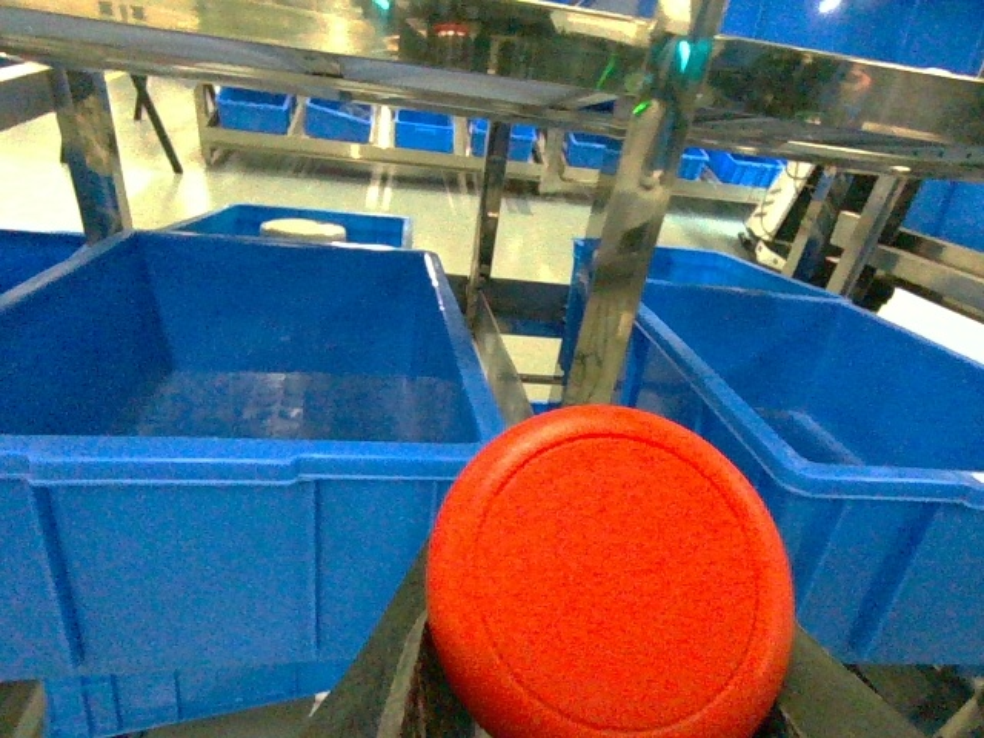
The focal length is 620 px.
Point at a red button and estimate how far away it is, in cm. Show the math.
Location: (609, 588)
Endpoints: (428, 571), (787, 571)
Size in the image = 787 - 428 = 359 px
Physical size ≈ 3.8 cm
Distance = focal length * physical size / size in the image = 620 * 3.8 / 359 = 6.6 cm
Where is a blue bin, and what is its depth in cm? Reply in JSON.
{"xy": [849, 418], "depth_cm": 81.3}
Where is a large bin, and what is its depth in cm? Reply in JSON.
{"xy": [237, 219], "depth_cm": 108.2}
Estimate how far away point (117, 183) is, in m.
1.00
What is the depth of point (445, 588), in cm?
6.4
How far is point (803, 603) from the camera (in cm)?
42.8
